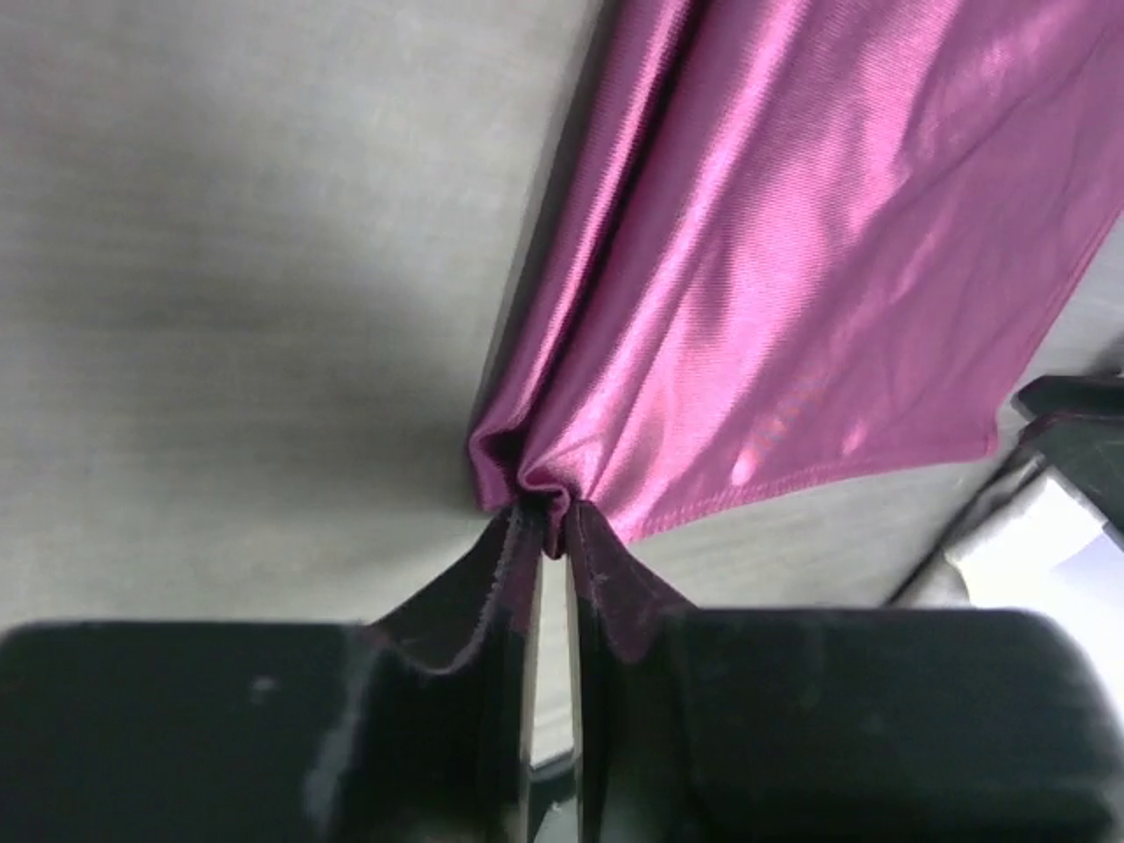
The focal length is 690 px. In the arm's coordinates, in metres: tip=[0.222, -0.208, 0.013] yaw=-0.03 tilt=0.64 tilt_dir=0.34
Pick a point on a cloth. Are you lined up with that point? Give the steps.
Cloth: at (836, 215)
Spot straight below the gripper: (548, 509)
Offset right in the picture ~ 0.084 m
Offset up in the picture ~ 0.047 m
Picture right, in the arm's axes = (cos(yaw), sin(yaw)) = (cos(-0.03), sin(-0.03)) = (1.000, -0.030)
Picture up, in the arm's axes = (-sin(yaw), cos(yaw)) = (0.030, 1.000)
Move = offset right * picture right + offset up * picture up = 0.084 * (1.000, -0.030) + 0.047 * (0.030, 1.000) = (0.085, 0.044) m
Goal = tip + move = (0.222, -0.208) + (0.085, 0.044) = (0.307, -0.164) m
Length of the move = sqrt(0.085**2 + 0.044**2) = 0.096 m
Lined up (within 0.02 m)? 0.096 >= 0.02, so no
